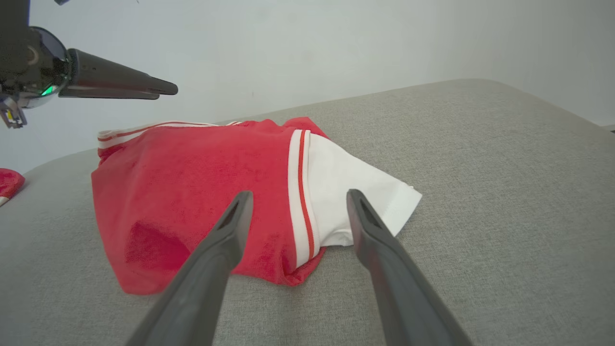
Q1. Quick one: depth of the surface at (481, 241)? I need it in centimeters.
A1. 17.1 cm

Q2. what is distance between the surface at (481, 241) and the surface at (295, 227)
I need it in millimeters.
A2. 139 mm

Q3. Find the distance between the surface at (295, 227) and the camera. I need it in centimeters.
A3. 17.1 cm

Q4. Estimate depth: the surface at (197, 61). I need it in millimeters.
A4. 572 mm

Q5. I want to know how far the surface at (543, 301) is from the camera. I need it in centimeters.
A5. 13.8 cm

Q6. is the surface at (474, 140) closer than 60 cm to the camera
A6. yes

